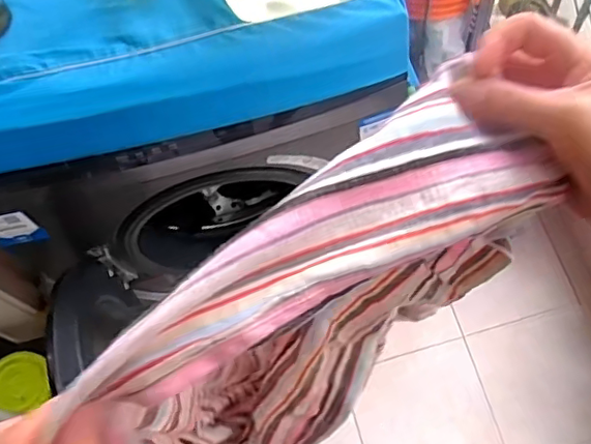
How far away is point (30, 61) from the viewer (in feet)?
2.257

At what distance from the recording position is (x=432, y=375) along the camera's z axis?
1278mm

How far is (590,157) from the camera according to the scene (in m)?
0.274

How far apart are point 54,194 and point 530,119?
0.779 m

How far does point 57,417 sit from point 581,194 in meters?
0.266

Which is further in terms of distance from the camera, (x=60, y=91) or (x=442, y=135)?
(x=60, y=91)

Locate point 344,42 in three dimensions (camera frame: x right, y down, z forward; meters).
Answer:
(0.059, -0.212, 0.695)

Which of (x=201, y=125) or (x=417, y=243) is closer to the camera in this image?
(x=417, y=243)

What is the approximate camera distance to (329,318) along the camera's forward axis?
1.283 ft

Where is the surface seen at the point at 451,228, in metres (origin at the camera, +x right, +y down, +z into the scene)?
(0.076, 0.003, 0.275)

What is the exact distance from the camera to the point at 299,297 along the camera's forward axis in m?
0.250

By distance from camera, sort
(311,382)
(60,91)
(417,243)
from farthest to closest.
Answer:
(60,91) → (311,382) → (417,243)

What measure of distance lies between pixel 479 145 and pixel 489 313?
1130mm

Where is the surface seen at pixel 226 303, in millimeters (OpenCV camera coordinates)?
(-28, 34, 242)

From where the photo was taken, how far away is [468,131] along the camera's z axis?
11.64 inches

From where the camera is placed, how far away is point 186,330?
0.237m

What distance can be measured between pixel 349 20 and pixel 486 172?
45.0 cm

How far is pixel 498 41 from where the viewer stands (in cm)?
30.0

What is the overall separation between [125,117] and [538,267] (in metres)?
1.038

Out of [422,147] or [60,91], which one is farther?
[60,91]

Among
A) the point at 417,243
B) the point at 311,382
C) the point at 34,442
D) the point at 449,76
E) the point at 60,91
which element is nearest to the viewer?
the point at 34,442

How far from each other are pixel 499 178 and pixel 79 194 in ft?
2.456

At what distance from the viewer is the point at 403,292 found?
1.206 ft
